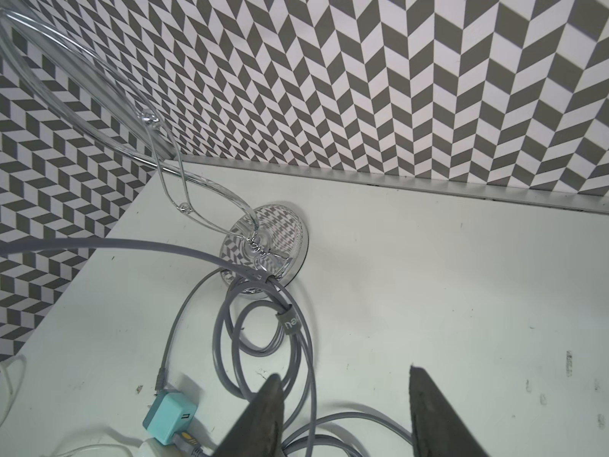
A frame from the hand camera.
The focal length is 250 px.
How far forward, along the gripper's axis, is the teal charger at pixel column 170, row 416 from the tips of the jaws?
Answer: roughly 11.4 cm
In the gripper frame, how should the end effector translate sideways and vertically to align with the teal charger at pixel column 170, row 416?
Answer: 18.2 cm to the left, 21.6 cm down
